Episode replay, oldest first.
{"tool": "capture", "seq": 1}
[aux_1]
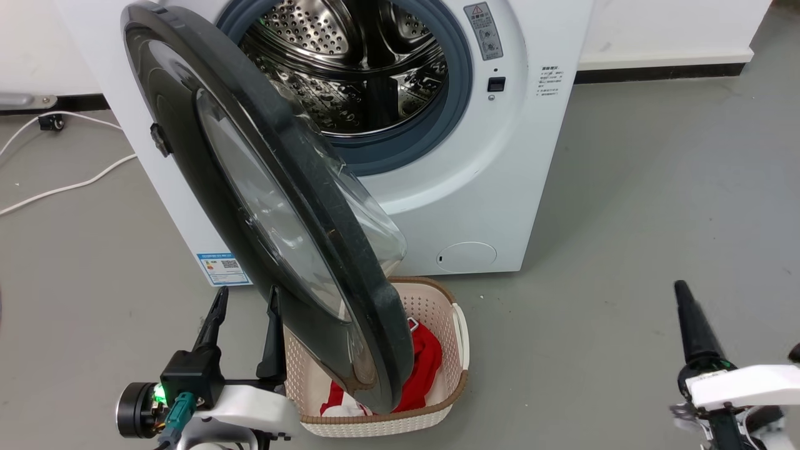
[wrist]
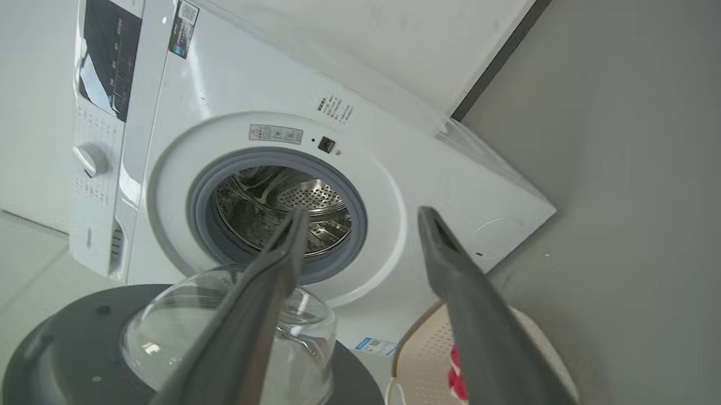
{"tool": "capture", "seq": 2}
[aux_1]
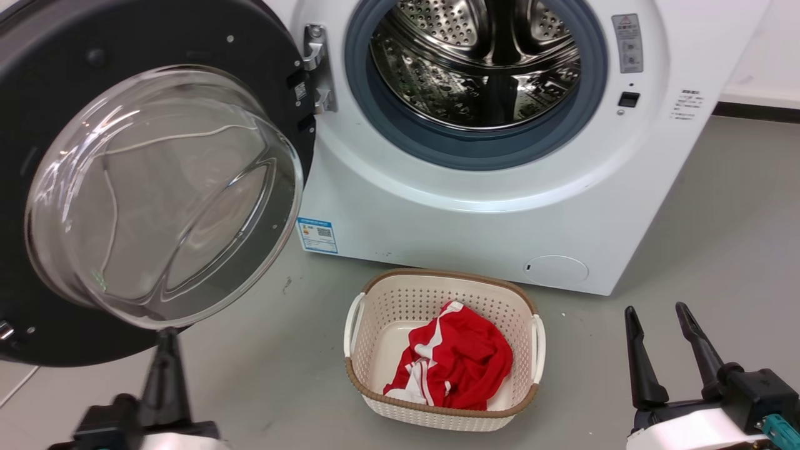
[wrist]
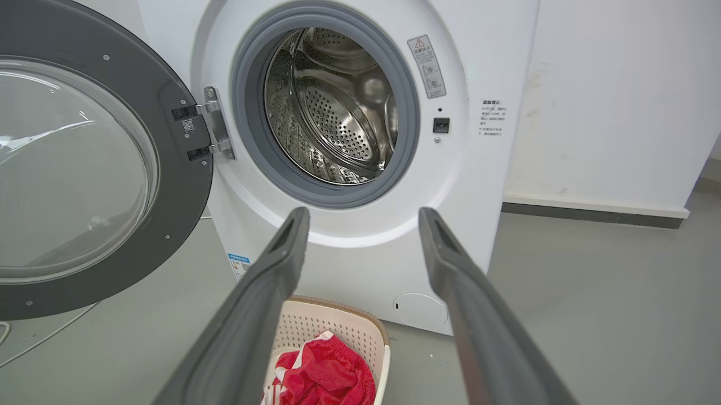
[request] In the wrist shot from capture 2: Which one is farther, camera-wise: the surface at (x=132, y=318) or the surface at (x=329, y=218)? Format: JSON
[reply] {"result": "surface at (x=132, y=318)"}
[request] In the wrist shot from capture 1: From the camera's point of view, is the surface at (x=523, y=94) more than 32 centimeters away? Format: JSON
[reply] {"result": true}
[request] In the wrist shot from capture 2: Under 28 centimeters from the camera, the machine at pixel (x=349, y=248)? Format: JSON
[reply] {"result": false}
